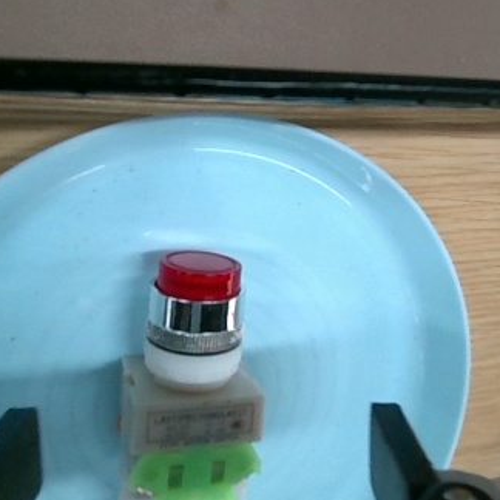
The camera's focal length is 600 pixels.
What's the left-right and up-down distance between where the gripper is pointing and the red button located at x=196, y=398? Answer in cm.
Roughly 0.3 centimetres left and 0.7 centimetres up.
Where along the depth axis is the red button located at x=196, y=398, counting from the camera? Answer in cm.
It's 16.2 centimetres away.
